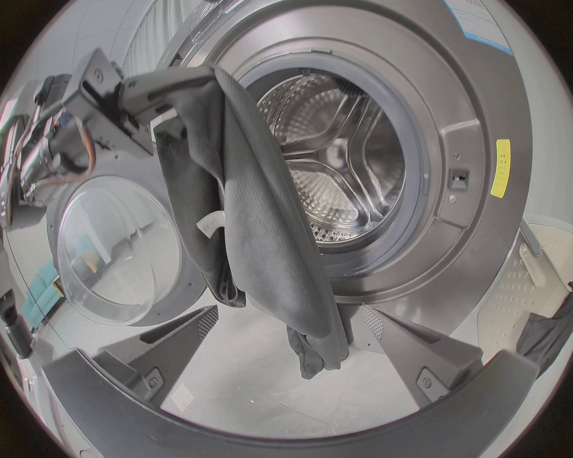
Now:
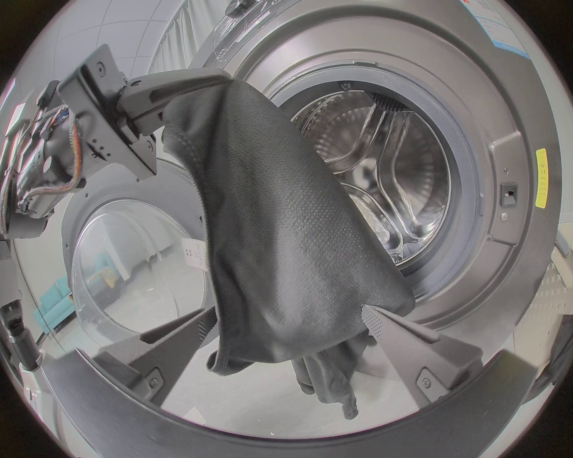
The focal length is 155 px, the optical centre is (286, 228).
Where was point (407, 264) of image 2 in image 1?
[365, 239]
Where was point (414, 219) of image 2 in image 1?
[382, 199]
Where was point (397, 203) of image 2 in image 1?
[367, 183]
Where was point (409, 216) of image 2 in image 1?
[377, 197]
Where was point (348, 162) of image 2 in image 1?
[322, 141]
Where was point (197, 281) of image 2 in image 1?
[175, 253]
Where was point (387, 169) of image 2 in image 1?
[358, 151]
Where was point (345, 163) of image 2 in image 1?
[319, 141]
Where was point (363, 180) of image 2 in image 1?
[337, 160]
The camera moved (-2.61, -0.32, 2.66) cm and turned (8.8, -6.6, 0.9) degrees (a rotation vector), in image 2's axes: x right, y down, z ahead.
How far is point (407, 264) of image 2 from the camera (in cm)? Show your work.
In image 1: (365, 239)
Lens distortion: too large to triangulate
Estimated depth ≈ 20.7 cm
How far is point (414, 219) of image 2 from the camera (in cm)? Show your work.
In image 1: (382, 199)
Lens distortion: too large to triangulate
Estimated depth ≈ 36.3 cm
